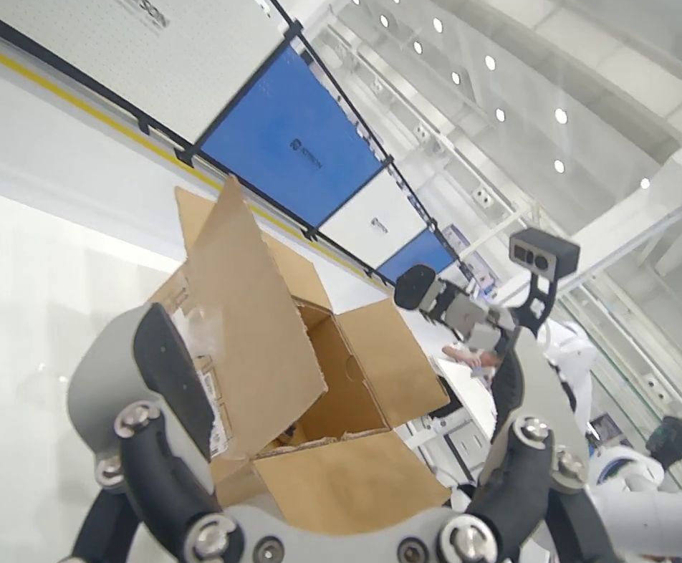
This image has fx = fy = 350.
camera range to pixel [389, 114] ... 708 centimetres
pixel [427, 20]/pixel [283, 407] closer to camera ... pixel [283, 407]
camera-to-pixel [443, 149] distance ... 718 centimetres
